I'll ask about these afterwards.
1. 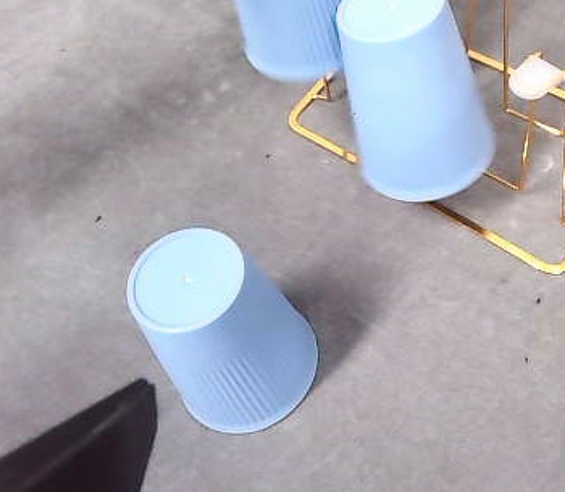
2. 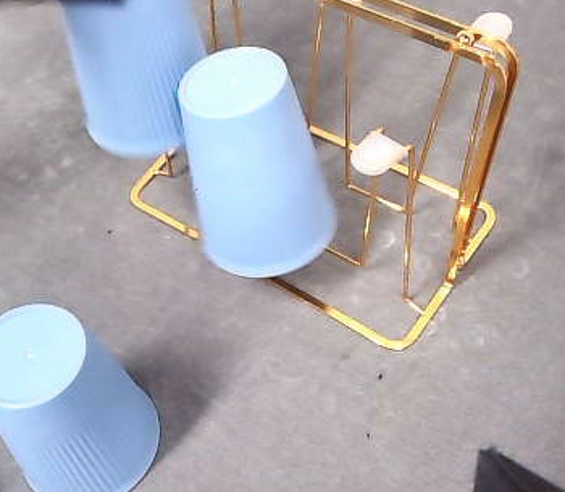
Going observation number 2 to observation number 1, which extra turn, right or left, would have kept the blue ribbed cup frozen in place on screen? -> Right.
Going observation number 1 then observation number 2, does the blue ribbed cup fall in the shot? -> Yes.
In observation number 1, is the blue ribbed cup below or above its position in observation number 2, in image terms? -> Above.
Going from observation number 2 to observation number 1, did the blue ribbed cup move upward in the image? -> Yes.
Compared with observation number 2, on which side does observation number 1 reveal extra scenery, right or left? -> Left.
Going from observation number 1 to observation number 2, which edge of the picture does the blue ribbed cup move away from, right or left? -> Right.
